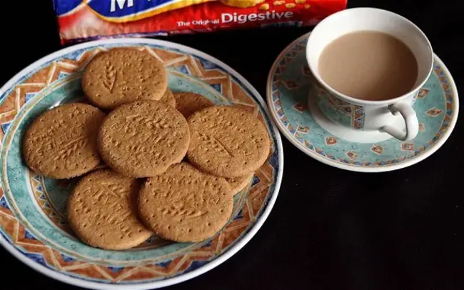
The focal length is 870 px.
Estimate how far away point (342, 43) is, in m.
0.71
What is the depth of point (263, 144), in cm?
66.7
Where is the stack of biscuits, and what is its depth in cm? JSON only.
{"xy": [145, 155], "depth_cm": 64.0}
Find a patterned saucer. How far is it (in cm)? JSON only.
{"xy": [350, 152], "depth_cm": 68.5}
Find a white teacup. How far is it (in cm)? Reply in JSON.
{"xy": [369, 109], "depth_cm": 66.5}
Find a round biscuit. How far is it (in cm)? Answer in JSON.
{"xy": [185, 203], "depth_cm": 62.9}
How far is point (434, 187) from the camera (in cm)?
68.3
